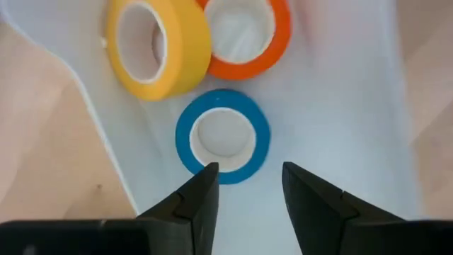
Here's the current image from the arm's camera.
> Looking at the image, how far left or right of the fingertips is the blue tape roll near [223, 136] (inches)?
Left by 0.5 inches.
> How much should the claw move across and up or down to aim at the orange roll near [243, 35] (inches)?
Left by 0.0 inches; up by 2.4 inches.
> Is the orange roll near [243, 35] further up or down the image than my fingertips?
Up.
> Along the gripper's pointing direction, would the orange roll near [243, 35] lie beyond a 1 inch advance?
Yes.
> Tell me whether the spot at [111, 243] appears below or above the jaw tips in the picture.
Below.
